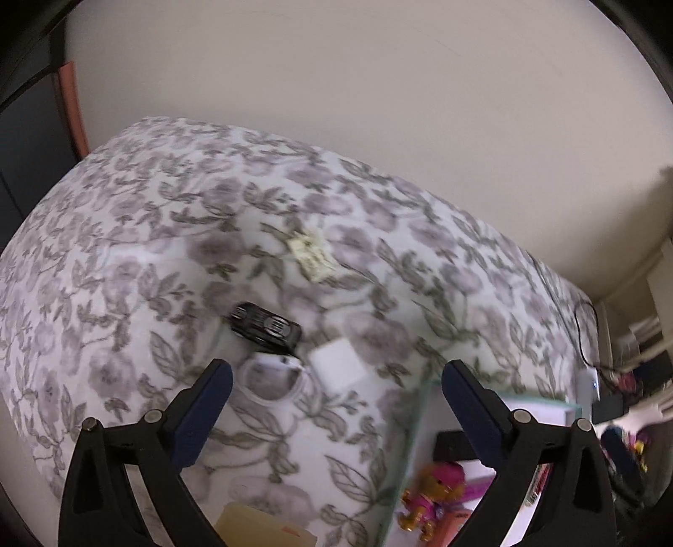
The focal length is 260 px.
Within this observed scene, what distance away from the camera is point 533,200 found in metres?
0.352

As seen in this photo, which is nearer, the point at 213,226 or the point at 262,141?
the point at 213,226

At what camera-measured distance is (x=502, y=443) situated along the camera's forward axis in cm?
5.7

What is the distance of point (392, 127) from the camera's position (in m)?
0.368

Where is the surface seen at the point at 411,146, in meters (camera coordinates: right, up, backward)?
(0.130, 0.243, -0.380)

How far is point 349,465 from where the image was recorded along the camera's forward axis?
19.4cm

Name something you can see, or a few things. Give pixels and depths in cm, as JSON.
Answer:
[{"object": "black toy car", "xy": [265, 327], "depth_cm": 22.2}]

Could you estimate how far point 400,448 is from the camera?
20.8 centimetres

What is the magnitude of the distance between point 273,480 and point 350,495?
7.1 centimetres

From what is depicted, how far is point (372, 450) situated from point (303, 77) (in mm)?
557

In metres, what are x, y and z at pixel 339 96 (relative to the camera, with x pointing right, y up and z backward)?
(0.007, 0.334, -0.357)

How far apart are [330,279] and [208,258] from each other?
146 mm

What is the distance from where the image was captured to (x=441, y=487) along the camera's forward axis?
15.9cm

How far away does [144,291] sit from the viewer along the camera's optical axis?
0.786ft

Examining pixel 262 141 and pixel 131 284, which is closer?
pixel 131 284

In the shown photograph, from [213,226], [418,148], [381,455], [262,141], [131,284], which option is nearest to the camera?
[381,455]

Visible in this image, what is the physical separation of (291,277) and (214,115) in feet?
1.585

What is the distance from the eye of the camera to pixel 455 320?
0.945 ft
